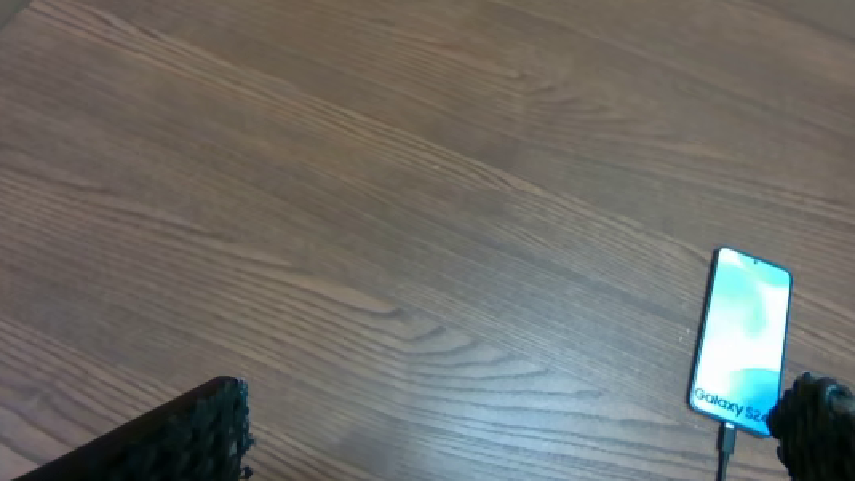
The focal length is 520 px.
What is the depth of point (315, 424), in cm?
38.7
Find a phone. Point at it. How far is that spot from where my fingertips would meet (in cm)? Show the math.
Where the fingertips would meet: pixel (493, 408), depth ≈ 9.5 cm
Phone: pixel (740, 353), depth ≈ 45.0 cm
Ahead = object depth - fingertip depth = 45.0 - 9.5 = 35.5 cm
Right of the fingertips ≈ 21.2 cm
Down from the fingertips ≈ 7.9 cm
Total distance = √(ahead² + right² + down²) = √(35.5² + 21.2² + 7.9²) = 42.1 cm
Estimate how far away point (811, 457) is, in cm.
7.9
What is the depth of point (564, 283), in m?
0.462
